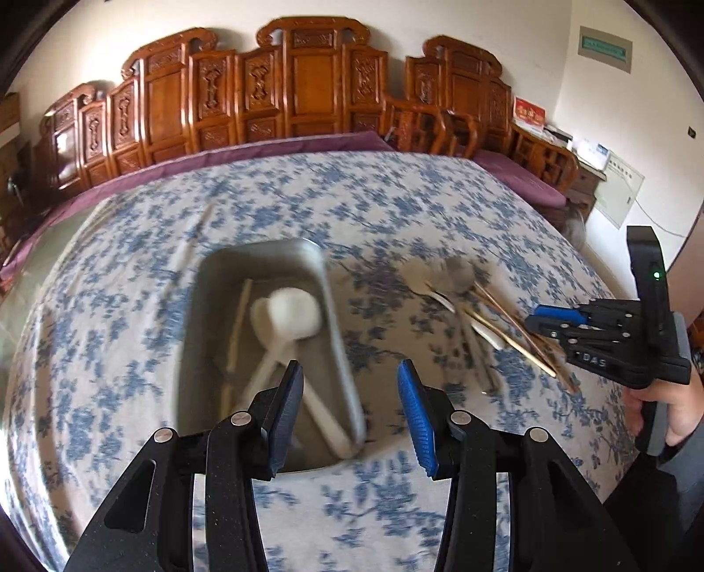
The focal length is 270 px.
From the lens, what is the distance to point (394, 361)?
0.789 feet

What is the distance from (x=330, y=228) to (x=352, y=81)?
3.519 feet

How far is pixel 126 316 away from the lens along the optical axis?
0.797 feet

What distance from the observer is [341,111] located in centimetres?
102.6

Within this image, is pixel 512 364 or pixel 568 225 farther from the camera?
pixel 568 225

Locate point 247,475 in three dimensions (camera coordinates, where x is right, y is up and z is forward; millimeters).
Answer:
(-28, -47, 57)

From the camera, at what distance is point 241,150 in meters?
0.920

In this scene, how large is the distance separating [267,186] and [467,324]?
0.410 meters

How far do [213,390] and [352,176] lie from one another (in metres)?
0.458

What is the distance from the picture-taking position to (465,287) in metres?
0.301

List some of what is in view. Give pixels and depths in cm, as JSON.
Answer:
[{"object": "metal tray", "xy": [206, 308], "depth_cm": 23.1}]

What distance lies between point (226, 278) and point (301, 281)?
8.2 cm

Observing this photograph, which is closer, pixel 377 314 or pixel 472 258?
pixel 377 314

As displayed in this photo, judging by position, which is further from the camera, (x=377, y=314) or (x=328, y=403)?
(x=377, y=314)

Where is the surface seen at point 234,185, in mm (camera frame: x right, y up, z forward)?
(-227, 221, 458)

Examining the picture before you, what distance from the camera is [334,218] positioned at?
0.390 m

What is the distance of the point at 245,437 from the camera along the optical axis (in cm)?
6.9

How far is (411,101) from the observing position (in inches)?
41.27
